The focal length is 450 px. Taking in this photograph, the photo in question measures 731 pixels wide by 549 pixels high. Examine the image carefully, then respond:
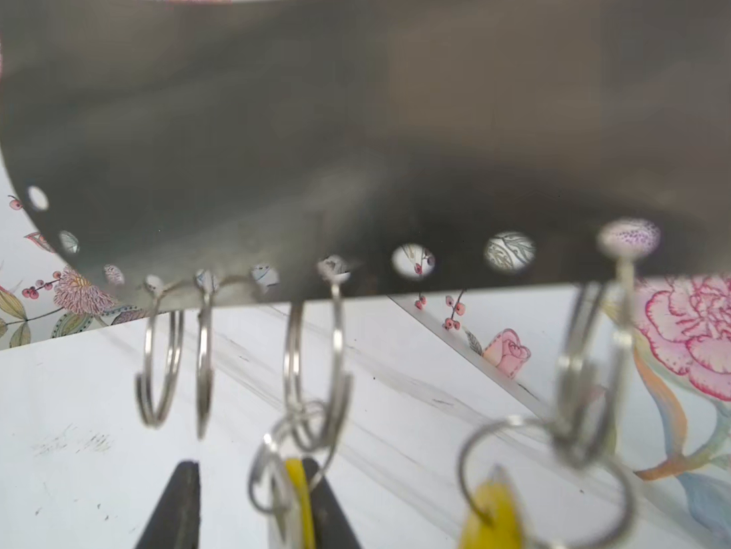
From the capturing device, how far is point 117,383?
1.503 ft

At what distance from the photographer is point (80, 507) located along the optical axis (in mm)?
344

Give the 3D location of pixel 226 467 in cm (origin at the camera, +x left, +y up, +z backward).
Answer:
(13.1, -16.7, -41.2)

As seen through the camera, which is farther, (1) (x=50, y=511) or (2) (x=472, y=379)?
(2) (x=472, y=379)

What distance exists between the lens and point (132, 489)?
0.369 m

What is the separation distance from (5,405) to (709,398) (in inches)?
26.19

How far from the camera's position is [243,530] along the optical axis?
14.59 inches

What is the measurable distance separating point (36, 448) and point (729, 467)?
0.617m

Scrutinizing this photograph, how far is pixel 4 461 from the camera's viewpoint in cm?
35.2

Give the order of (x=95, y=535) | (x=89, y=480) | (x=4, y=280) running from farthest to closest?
(x=4, y=280) → (x=89, y=480) → (x=95, y=535)

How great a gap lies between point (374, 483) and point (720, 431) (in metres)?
0.302

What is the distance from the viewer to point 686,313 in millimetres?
502

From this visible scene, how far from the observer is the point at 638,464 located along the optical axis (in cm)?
55.6

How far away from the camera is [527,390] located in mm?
633

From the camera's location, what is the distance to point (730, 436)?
19.69 inches

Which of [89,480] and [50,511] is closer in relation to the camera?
[50,511]

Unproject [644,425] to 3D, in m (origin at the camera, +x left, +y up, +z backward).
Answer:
(-0.257, -0.133, -0.546)

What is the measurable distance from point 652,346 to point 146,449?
0.493m

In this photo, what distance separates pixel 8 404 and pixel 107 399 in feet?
0.334

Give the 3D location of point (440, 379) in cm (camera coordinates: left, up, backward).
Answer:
(-7.7, -11.2, -58.4)

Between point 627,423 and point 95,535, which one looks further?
point 627,423

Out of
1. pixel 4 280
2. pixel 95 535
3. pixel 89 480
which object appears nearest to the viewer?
pixel 95 535

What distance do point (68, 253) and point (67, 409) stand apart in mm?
452
